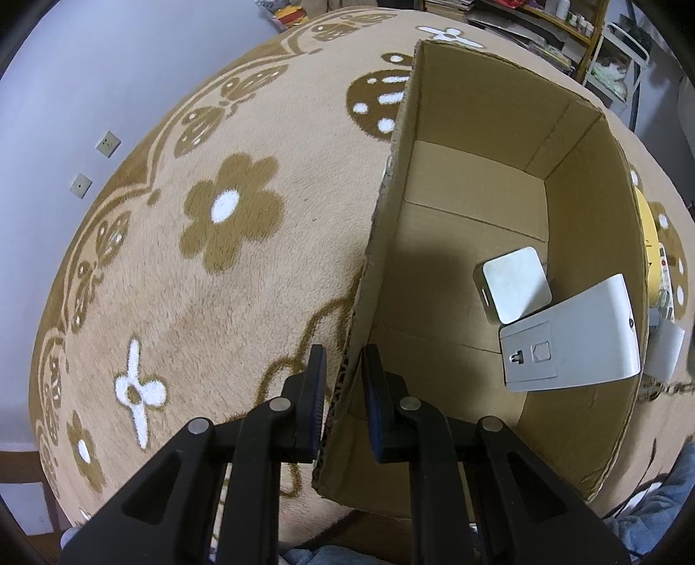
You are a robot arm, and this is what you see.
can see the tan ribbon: No
distance from camera to the point at column 434, row 284: 185 millimeters
the cardboard box at column 486, row 144 distance to camera: 179 millimeters
small white square gadget (x, y): column 514, row 289
